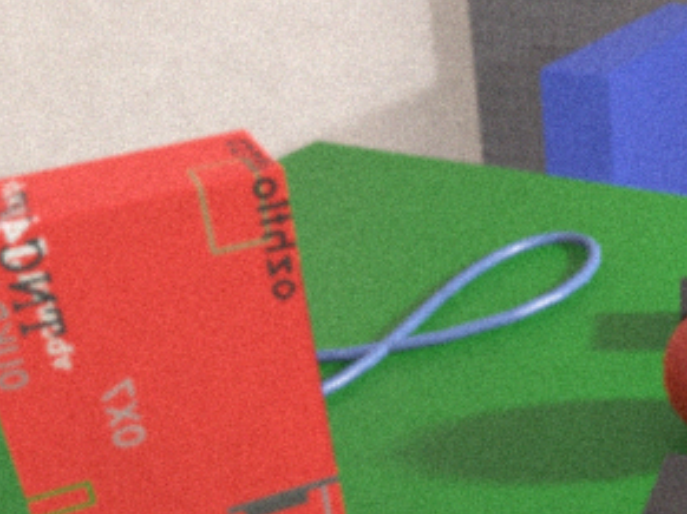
Give an estimate of the distance between the box seen at (166, 423) and pixel (213, 302). roughly 39 millimetres
In this picture, how far from the camera is pixel (121, 41)? roughly 2786 millimetres
Estimate how far from the lens the box seen at (166, 423) is. roughly 353 millimetres
How far is pixel (275, 175) located from pixel (135, 468)? roughly 94 millimetres
Along the viewing direction, how far away is pixel (421, 62)? roughly 2781 millimetres
What's nearer the camera in this picture, pixel (275, 175) or pixel (329, 173)? pixel (275, 175)
camera to pixel (164, 203) distance pls roughly 331 millimetres
Let me know whether pixel (213, 302) is farther from the camera than 200 millimetres. Answer yes or no. yes
